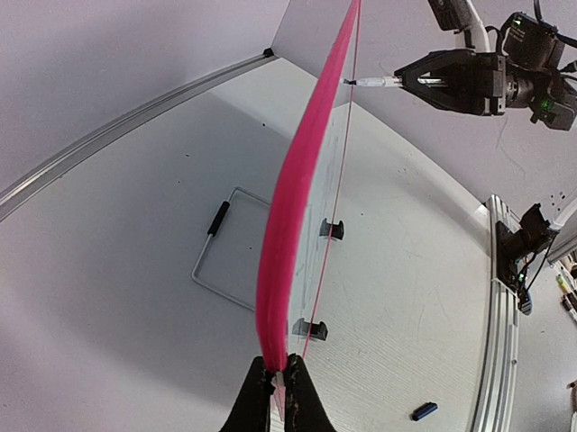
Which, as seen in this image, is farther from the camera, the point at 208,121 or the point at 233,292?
the point at 208,121

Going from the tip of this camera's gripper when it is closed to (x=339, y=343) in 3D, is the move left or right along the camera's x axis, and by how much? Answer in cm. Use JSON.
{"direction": "right", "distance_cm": 7.3}

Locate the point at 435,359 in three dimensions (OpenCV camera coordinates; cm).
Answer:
(23.2, 22.4, 38.4)

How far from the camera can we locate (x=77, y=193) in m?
0.347

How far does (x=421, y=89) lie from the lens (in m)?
0.259

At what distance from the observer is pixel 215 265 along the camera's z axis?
14.40 inches

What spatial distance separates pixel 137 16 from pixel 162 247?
340 millimetres

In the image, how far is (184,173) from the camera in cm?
43.0

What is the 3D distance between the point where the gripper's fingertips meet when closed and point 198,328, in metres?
0.249

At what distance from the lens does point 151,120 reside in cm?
47.1

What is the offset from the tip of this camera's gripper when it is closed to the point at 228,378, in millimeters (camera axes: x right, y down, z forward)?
(-56, 127, 197)

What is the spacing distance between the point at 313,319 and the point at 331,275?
0.073 metres

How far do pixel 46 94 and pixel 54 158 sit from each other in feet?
0.345

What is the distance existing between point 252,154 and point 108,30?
30.4cm

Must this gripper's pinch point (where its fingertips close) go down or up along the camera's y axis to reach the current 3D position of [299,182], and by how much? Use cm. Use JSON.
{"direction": "up", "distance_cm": 5.7}

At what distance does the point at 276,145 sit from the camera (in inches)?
21.10

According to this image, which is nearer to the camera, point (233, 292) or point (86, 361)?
point (86, 361)

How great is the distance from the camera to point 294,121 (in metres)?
0.599

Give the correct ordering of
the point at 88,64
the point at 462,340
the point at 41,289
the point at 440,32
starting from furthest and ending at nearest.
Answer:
the point at 440,32 → the point at 462,340 → the point at 88,64 → the point at 41,289

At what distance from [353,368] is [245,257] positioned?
0.198 metres

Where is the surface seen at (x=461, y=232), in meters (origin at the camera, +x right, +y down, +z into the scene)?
(0.394, 0.048, 0.592)

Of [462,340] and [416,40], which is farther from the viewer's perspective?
[416,40]

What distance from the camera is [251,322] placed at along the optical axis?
33.7 cm

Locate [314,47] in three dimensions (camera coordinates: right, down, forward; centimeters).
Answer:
(9.0, -43.8, 74.2)

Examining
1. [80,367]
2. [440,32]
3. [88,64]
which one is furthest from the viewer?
[440,32]

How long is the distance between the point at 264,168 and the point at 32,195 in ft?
1.167

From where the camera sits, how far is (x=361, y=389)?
0.327 meters
